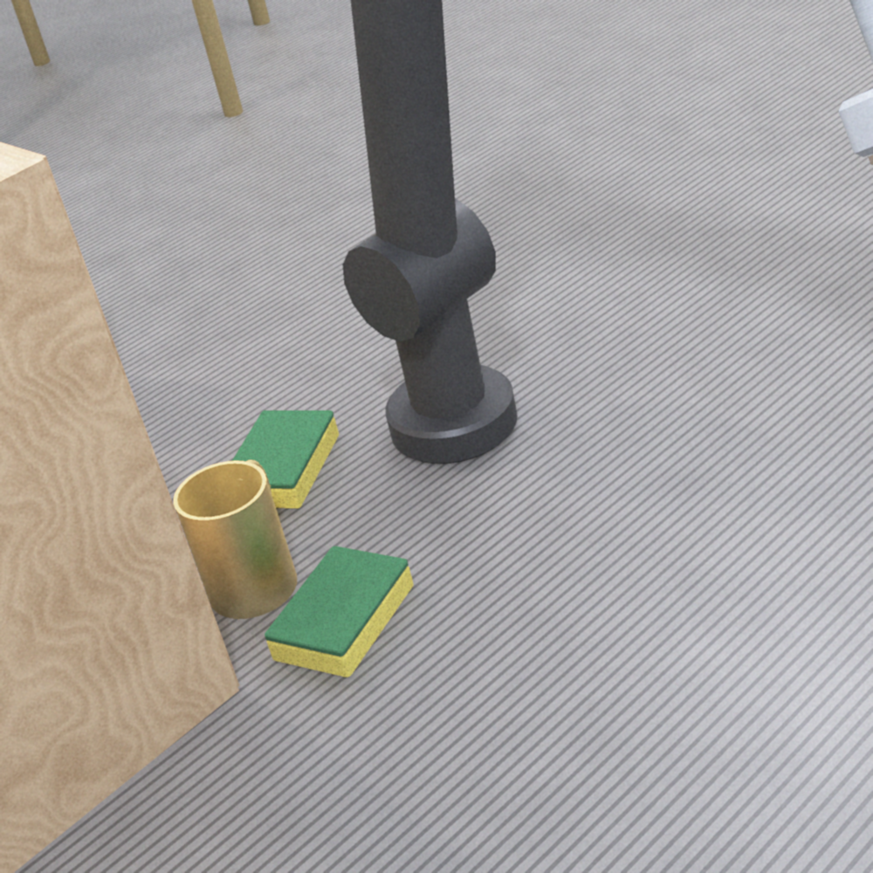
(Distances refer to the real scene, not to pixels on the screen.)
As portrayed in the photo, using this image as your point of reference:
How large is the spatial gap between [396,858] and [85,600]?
26.8cm

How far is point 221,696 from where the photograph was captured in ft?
3.60

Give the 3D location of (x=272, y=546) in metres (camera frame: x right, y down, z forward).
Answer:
(-0.130, 0.088, 1.158)

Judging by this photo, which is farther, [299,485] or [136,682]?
[299,485]

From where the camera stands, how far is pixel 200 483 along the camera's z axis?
1179 mm

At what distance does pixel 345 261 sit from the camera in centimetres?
123.3

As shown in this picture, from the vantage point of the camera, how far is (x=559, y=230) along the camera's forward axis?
1.62 metres

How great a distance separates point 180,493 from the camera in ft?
3.80

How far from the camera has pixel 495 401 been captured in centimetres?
130.4

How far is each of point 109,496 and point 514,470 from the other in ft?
1.37

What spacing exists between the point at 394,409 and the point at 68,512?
0.43m

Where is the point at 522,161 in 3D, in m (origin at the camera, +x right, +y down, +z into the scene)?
(0.105, -0.335, 1.783)

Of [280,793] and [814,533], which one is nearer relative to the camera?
[280,793]

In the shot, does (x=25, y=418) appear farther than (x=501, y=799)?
No

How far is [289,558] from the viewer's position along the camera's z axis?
3.898 feet

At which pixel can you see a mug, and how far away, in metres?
(237, 539), 1.133 metres

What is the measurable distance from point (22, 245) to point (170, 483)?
513mm

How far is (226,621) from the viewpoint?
118.0cm
